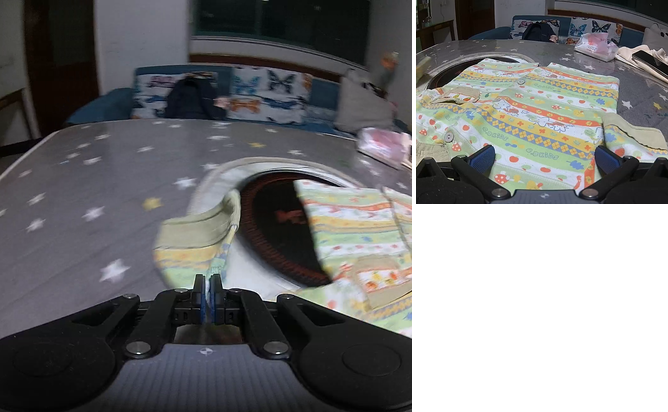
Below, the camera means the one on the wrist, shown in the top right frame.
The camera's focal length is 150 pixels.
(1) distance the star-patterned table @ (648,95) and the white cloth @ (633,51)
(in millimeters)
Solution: Estimated: 274 mm.
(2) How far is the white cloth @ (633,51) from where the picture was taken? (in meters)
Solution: Looks like 0.455 m.
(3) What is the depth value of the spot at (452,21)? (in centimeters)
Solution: Roughly 214.6 cm.
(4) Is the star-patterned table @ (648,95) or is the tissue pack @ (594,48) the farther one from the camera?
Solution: My answer is the tissue pack.
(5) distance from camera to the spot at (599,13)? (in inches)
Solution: I'd estimate 78.1 in.
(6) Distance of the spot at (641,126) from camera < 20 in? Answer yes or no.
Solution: Yes.
